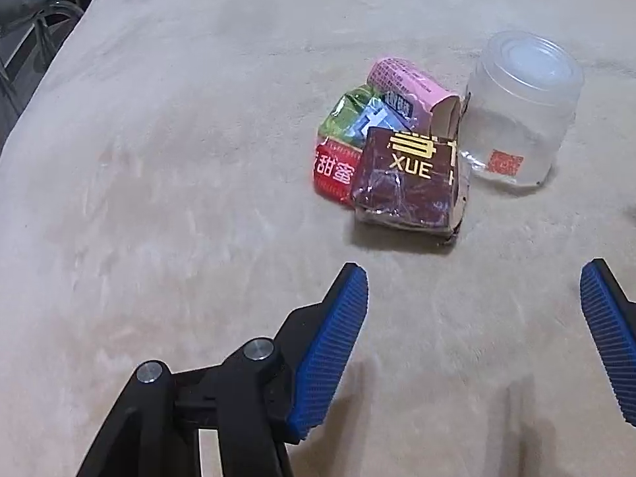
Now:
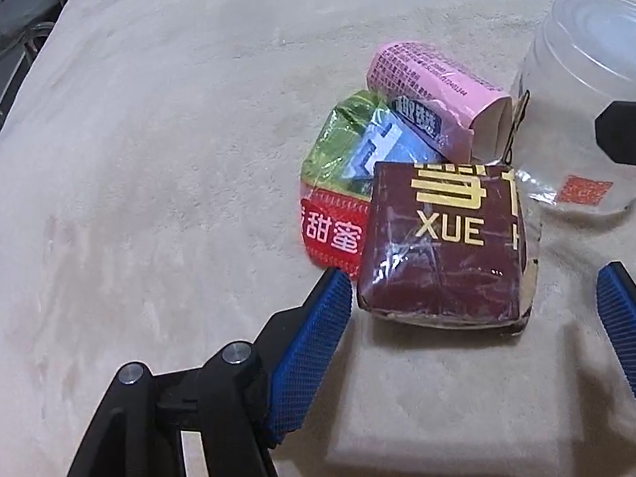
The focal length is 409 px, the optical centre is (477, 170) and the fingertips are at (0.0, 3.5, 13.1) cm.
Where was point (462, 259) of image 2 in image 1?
[415, 184]
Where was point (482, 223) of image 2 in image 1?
[431, 166]
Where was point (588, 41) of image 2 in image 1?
[509, 64]
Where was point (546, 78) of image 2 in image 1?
[482, 87]
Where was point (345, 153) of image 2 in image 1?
[349, 123]
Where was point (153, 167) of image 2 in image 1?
[203, 121]
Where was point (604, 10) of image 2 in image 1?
[524, 44]
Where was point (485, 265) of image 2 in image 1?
[429, 190]
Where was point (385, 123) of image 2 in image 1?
[377, 107]
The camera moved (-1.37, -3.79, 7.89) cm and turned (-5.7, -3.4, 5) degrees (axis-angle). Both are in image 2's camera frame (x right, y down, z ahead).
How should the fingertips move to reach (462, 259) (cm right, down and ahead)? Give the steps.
Same point in image 1: (415, 184)
Lens distortion: small
Corrected for the turn = (415, 184) rotated by (5.7, 3.4, -5) degrees = (439, 148)
Disparity in y = 148 − 259 = -111 px
Pixels from centre = 148 − 170 = -22 px
Depth = (focal length × move down − pixels from centre × move ahead) ÷ disparity = (409 × (-3.79) − (-22) × 7.89) ÷ (-111) = (-1550.11 − (-173.58)) ÷ (-111) = -1376.53 ÷ (-111) = 12.4 cm
Right of the camera = (x − centre x) × depth ÷ focal length = (462 − 477) × 12.4 ÷ 409 = -0.5 cm
Down from the camera = (y − centre y) × depth ÷ focal length = (259 − 170) × 12.4 ÷ 409 = 2.7 cm
From the fingertips = (right, down, depth) − fingertips = (-0.5, 2.7, 12.4) − (0.0, 3.5, 13.1) = (-0.5, -0.8, -0.7) cm
Between the fingers? yes
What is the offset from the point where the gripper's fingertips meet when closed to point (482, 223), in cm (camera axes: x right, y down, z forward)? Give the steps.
Same point in image 1: (431, 166)
Lens distortion: small
Corrected for the turn = (431, 166) rotated by (5.7, 3.4, -5) degrees = (453, 128)
Disparity in y = 128 − 223 = -95 px
Pixels from centre = 128 − 170 = -42 px
Depth = (focal length × move down − pixels from centre × move ahead) ÷ disparity = (409 × (-3.79) − (-42) × 7.89) ÷ (-95) = (-1550.11 − (-331.38)) ÷ (-95) = -1218.73 ÷ (-95) = 12.8 cm
Right of the camera = (x − centre x) × depth ÷ focal length = (482 − 477) × 12.8 ÷ 409 = 0.2 cm
Down from the camera = (y − centre y) × depth ÷ focal length = (223 − 170) × 12.8 ÷ 409 = 1.7 cm
From the fingertips = (right, down, depth) − fingertips = (0.2, 1.7, 12.8) − (0.0, 3.5, 13.1) = (0.2, -1.8, -0.3) cm
Between the fingers? no
